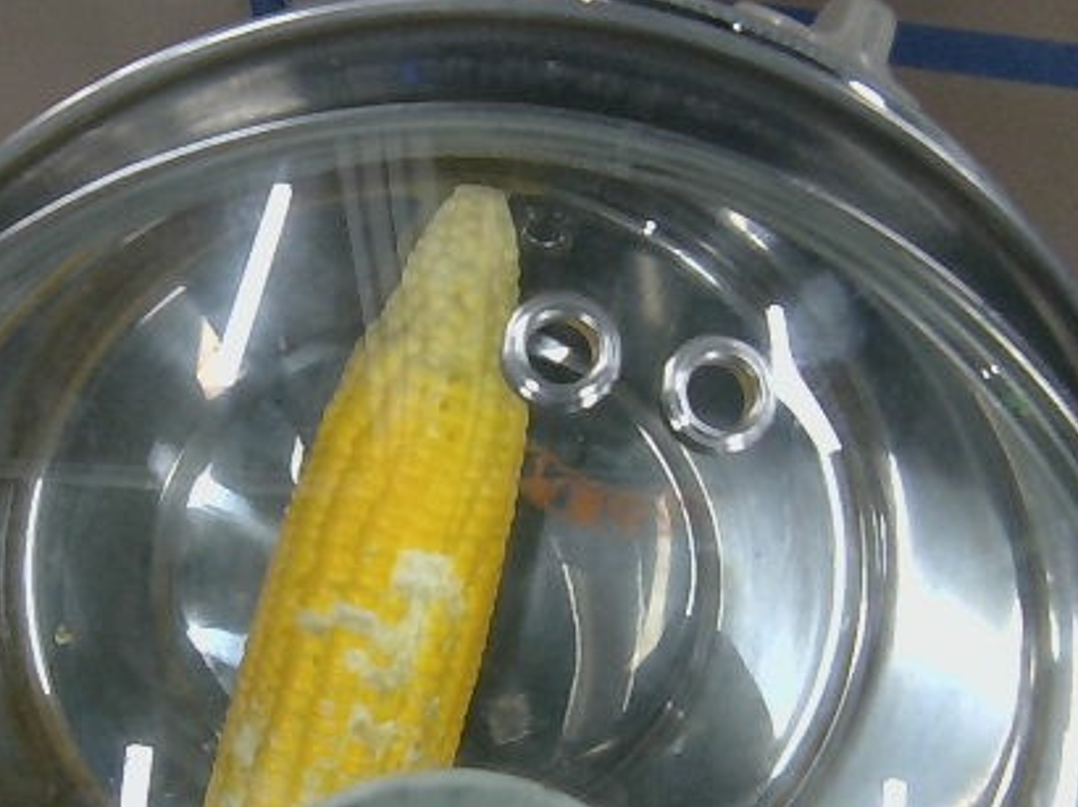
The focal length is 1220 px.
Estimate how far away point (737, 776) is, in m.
0.258
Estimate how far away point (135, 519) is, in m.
0.247
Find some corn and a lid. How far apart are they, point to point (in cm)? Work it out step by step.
Corn: pixel (369, 626), depth: about 23.5 cm
Lid: pixel (824, 605), depth: about 23.8 cm
Offset across the image: about 8.9 cm
Depth offset = 23.8 - 23.5 = 0.3 cm
Total distance = sqrt(offset across the image^2 + depth offset^2) = sqrt(8.9^2 + 0.3^2) = 8.9 cm
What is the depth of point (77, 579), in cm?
24.7
